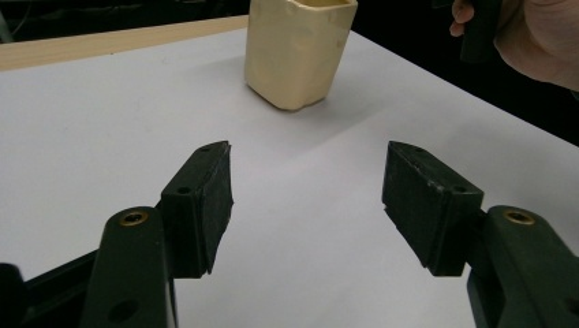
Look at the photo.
Q1. Work out whether the cream cup at x=298, y=52 or the spot at x=447, y=163 is the more distant one.
A1. the spot at x=447, y=163

Q2. Find the depth of the spot at x=127, y=146.
A2. Around 24.4 cm.

Q3. From where this photo was taken, how far away is the spot at x=246, y=119?
A3. Close to 29.9 cm.

Q4. Would you say the spot at x=447, y=258 is behind the spot at x=331, y=92, depth-wise, from the camera's view?
A4. no

Q5. Nearer to camera: the spot at x=271, y=51, or the spot at x=350, y=62?
A5. The spot at x=271, y=51 is closest.

